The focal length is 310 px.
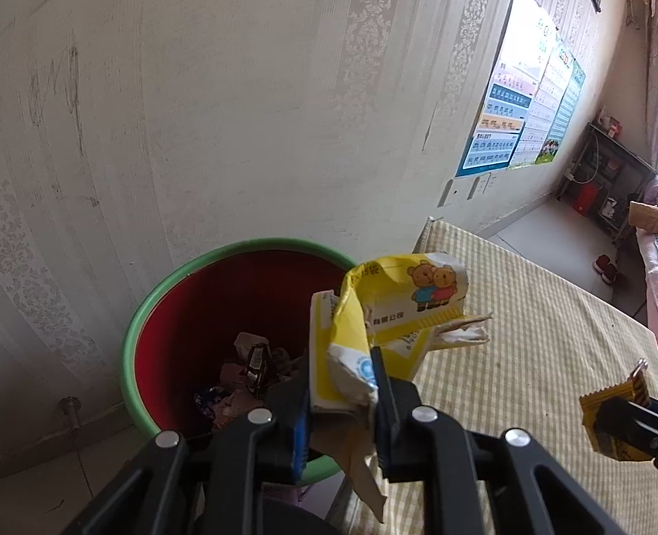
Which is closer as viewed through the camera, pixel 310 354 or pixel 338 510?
pixel 310 354

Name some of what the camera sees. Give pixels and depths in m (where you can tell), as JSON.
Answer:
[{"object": "papered wall", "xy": [196, 115], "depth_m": 0.303}, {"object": "shelf", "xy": [607, 186]}]

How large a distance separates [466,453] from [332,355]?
0.161ft

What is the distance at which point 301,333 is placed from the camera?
401 mm

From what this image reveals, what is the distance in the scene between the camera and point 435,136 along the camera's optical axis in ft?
1.98

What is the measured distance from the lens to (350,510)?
0.16 meters

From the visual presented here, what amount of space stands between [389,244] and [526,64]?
69.2 cm

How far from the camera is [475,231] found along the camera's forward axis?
3.834 ft

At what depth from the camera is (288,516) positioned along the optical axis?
137 millimetres

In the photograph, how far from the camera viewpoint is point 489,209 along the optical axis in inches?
43.98

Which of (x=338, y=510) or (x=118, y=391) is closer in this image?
(x=338, y=510)

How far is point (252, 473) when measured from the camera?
56 mm

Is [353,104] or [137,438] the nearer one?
[353,104]

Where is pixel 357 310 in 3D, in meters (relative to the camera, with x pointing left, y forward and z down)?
(-0.011, 0.113, 0.016)

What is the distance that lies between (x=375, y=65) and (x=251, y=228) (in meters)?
0.32

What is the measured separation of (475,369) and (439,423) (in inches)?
9.89

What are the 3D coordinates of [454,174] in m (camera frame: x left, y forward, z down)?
(-0.337, 0.759, -0.256)

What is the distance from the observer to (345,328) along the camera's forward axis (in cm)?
10.3
